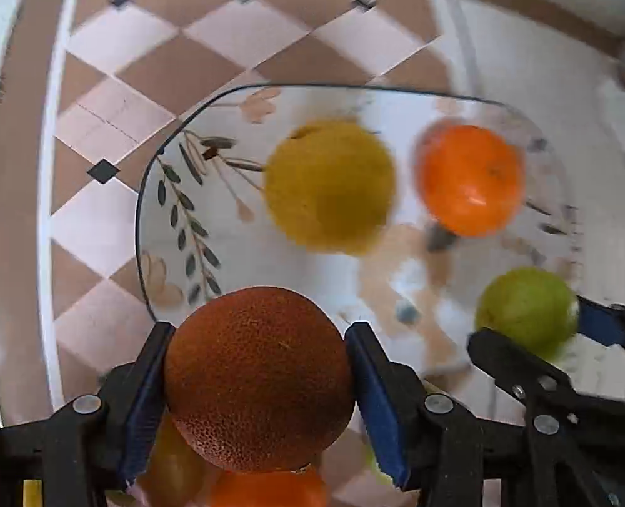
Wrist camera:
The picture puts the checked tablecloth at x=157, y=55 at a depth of 19 centimeters.
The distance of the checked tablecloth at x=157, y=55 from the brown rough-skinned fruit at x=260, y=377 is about 20 centimeters.
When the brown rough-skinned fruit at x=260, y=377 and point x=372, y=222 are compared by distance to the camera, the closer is the brown rough-skinned fruit at x=260, y=377.
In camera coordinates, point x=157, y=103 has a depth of 19 centimeters.
